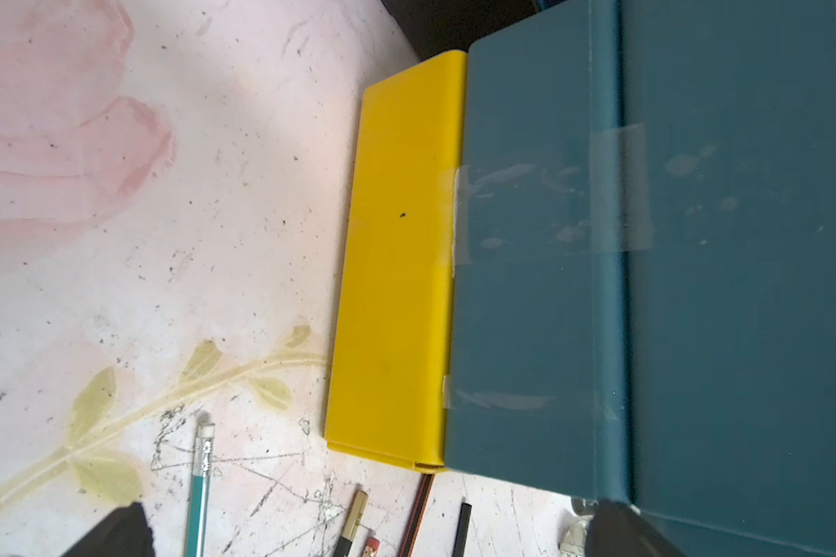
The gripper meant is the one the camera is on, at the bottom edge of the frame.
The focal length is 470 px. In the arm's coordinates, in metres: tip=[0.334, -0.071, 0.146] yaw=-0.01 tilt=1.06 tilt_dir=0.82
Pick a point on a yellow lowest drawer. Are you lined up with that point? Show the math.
Yellow lowest drawer: pixel (398, 265)
Where the gripper would land if it went straight down: (105, 465)
Gap right in the image: about 0.110 m
Gap up in the image: about 0.083 m
Image right, in the arm's axes = (cos(yaw), sin(yaw)) = (cos(-0.01), sin(-0.01)) = (1.000, -0.010)
Image up, in the arm's axes = (-sin(yaw), cos(yaw)) = (0.010, 1.000)
Move = gap right * image right + gap up * image up = 0.110 * (1.000, -0.010) + 0.083 * (0.010, 1.000) = (0.111, 0.082) m
Goal = tip + move = (0.334, -0.071) + (0.111, 0.082) = (0.445, 0.011) m
Distance to move = sqrt(0.111^2 + 0.082^2) = 0.138 m
Lined up (within 0.02 m)? 0.138 >= 0.02, so no
